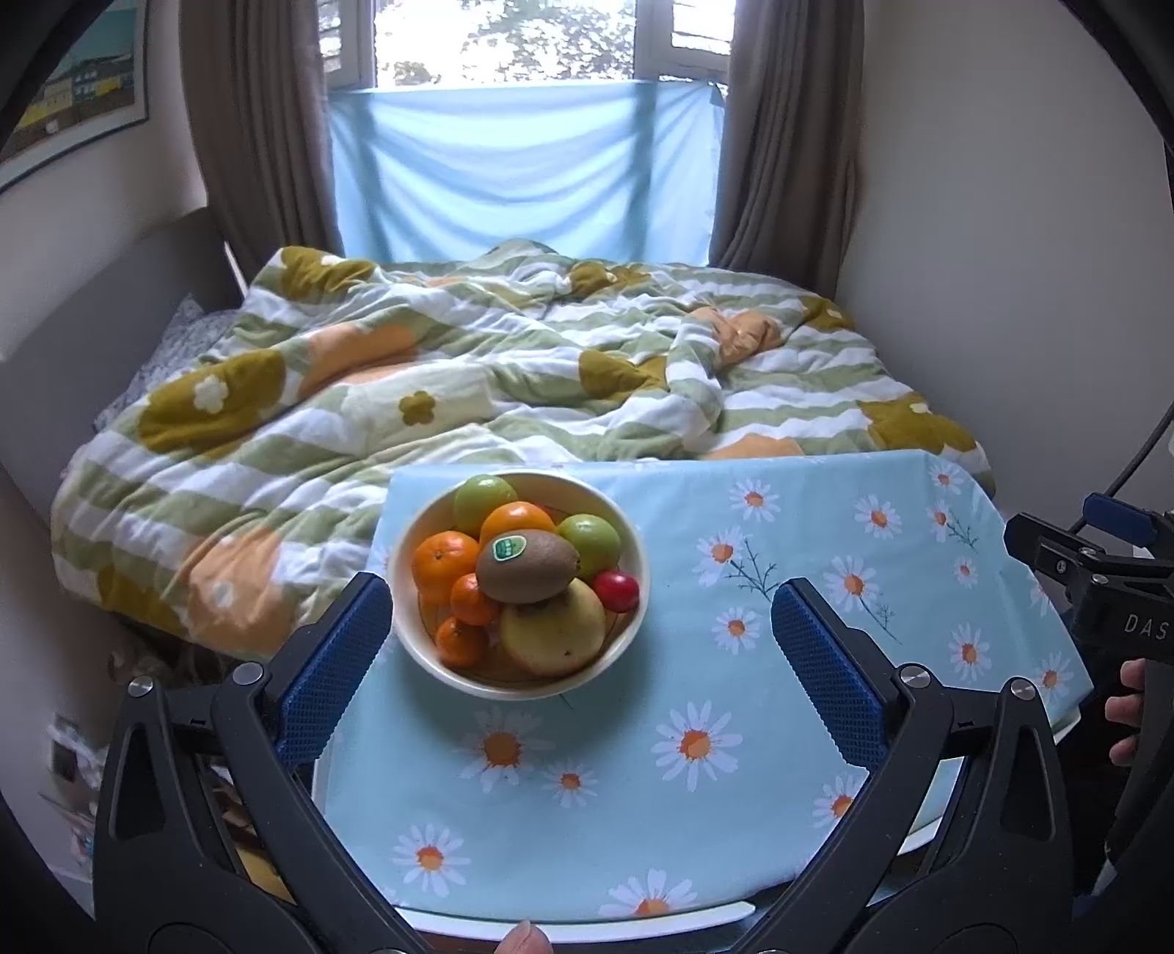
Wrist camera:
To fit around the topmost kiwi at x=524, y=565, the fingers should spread 0.064 metres.
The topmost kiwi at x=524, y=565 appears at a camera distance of 0.260 metres.
